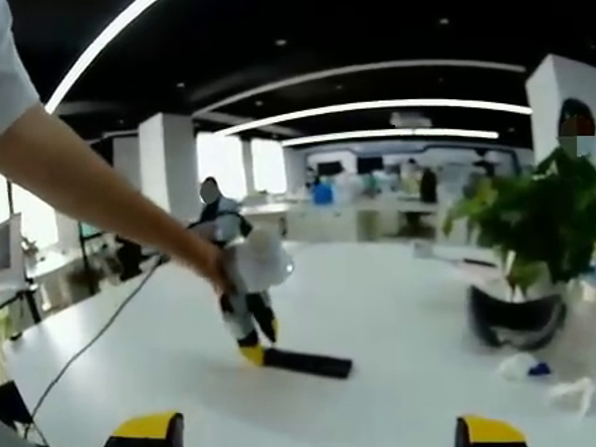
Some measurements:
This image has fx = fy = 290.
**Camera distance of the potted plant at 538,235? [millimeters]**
327

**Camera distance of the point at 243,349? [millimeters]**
375

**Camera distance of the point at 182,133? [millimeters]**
3783

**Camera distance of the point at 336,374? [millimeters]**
343

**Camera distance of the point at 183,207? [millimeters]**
3758

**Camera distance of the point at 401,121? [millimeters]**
4434

